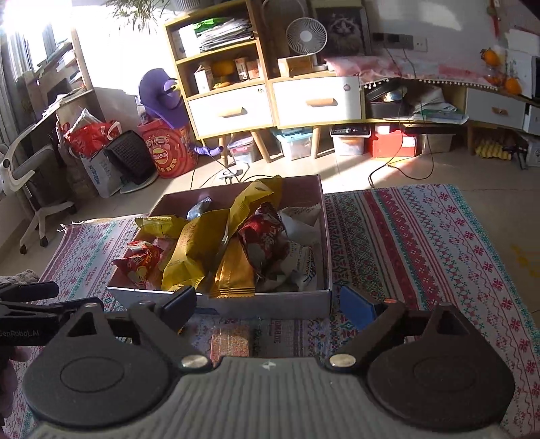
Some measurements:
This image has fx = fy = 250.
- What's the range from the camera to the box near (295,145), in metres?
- 1.135 m
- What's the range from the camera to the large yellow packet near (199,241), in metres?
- 0.247 m
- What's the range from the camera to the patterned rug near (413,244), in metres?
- 0.270 m
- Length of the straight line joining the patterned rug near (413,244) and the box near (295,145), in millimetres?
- 960 mm
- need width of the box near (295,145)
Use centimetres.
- 14.3 cm
